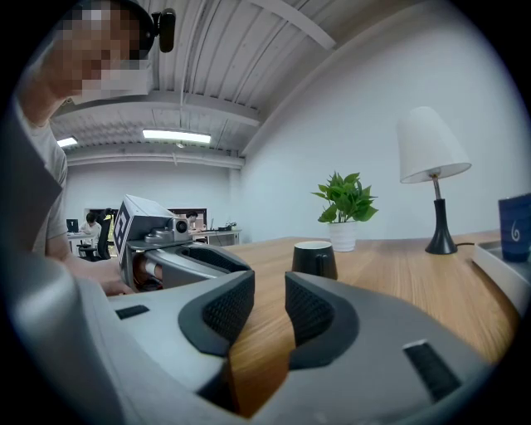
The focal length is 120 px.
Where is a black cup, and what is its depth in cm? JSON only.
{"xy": [314, 259], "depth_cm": 18.6}
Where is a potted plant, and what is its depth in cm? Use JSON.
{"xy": [343, 207], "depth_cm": 37.6}
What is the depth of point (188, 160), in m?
2.45
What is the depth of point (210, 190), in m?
2.98
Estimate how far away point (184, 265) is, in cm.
9.2
